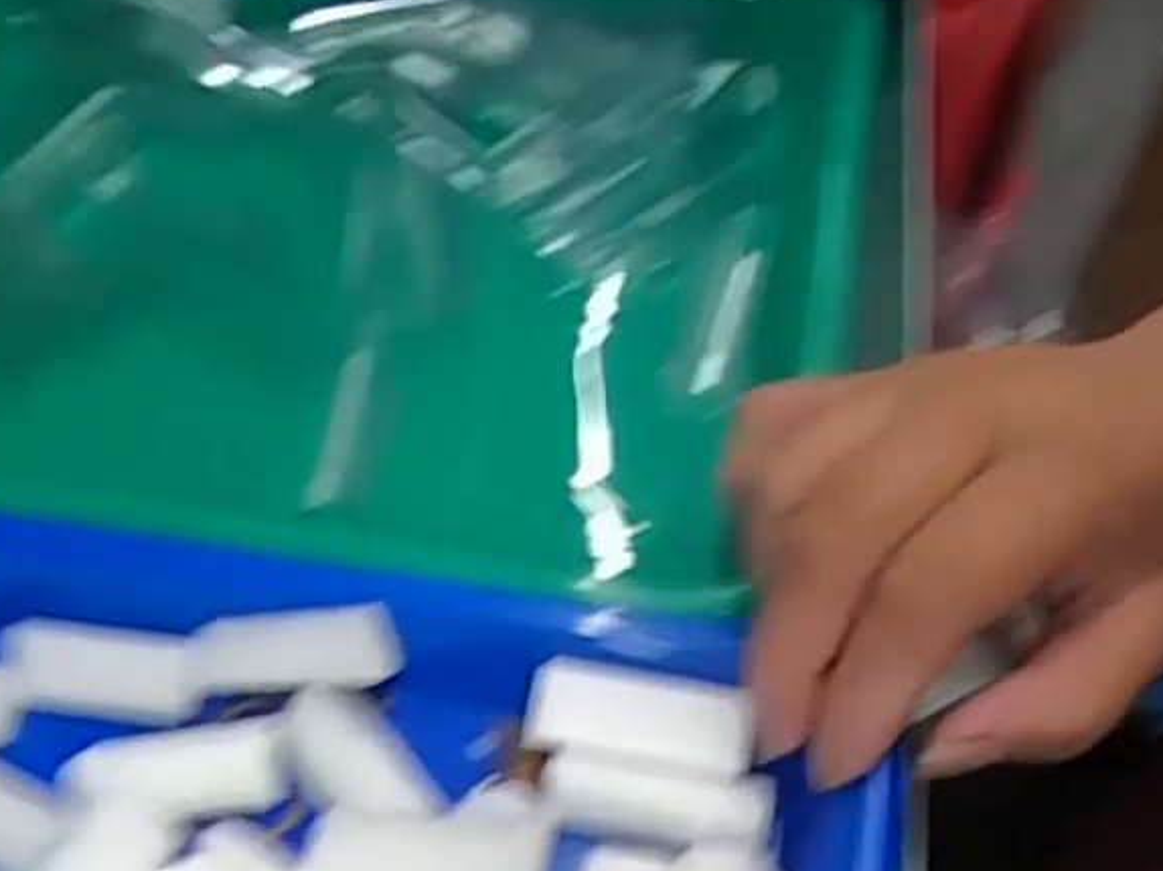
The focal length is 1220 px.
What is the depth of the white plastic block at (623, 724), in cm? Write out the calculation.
Edges: (527, 701), (751, 733)
Physical span ≈ 4.9 cm
Span in pixels = sqrt((751 - 527)^2 + (733 - 701)^2) = 226 px
Depth = focal length * physical span / span in pixels = 1220 * 4.9 / 226 = 26.5 cm
